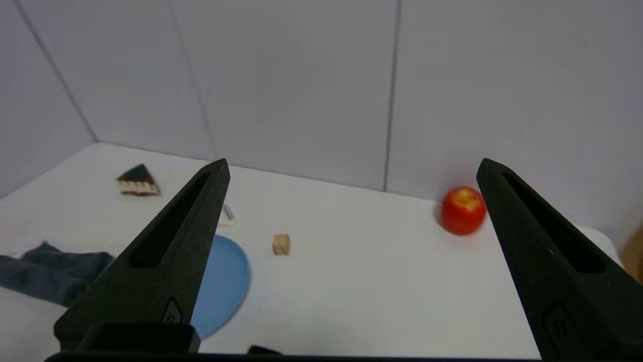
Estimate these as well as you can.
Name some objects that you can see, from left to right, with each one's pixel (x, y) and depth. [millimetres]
dark gray cloth: [44, 272], 500 mm
cake slice: [137, 181], 682 mm
black plastic object: [157, 278], 69 mm
blue plate: [225, 282], 517 mm
small wooden cube: [281, 243], 548 mm
red apple: [463, 208], 550 mm
black plastic object: [577, 302], 67 mm

